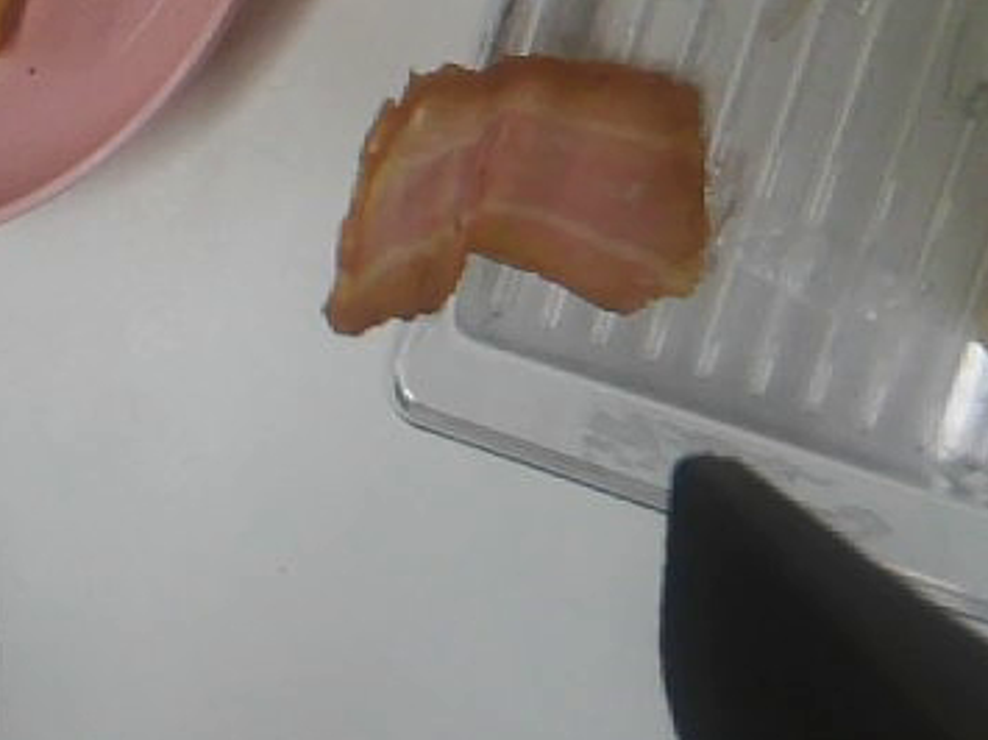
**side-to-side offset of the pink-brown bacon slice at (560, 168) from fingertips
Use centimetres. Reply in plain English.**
For the fingers to line up with the pink-brown bacon slice at (560, 168), the hand should shift 5.7 centimetres right.

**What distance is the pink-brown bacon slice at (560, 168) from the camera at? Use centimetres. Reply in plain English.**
From the lens, the pink-brown bacon slice at (560, 168) is about 28.4 centimetres away.

